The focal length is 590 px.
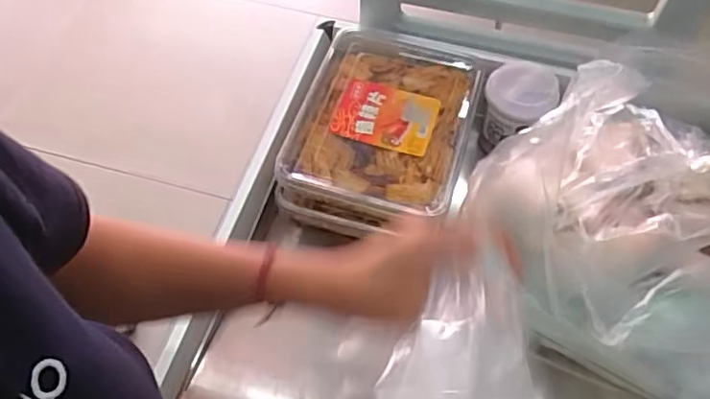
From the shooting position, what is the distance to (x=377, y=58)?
32.08 inches

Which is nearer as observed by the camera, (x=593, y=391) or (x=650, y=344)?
(x=650, y=344)

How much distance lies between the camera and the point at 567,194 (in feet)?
1.813

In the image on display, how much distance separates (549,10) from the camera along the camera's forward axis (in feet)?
2.575

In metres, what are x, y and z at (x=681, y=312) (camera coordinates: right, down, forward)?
(0.306, 0.106, 0.555)

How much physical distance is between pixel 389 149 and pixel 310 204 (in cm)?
11.8

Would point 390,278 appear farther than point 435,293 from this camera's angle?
Yes

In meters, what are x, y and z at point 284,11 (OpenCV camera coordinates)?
(-0.259, -0.690, 2.177)

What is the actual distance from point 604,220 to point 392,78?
35.7cm

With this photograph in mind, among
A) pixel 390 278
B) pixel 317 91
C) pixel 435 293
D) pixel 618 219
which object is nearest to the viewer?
pixel 435 293

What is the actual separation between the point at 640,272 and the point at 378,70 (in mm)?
427

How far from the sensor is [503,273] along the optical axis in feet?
1.194

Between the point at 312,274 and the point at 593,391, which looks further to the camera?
the point at 593,391

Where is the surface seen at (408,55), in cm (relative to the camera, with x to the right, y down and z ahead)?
(7.2, -19.6, 80.4)

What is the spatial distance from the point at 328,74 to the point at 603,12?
14.50 inches

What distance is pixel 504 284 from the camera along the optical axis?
364 mm

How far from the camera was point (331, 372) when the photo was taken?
0.454 meters

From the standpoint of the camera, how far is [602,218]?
0.555 m

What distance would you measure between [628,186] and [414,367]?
0.353 m

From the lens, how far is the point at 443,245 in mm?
368

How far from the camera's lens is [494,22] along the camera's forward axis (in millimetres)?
819

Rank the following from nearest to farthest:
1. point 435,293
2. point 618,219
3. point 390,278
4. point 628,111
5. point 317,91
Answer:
point 435,293 → point 390,278 → point 618,219 → point 628,111 → point 317,91

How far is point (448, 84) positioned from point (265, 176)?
0.273 meters
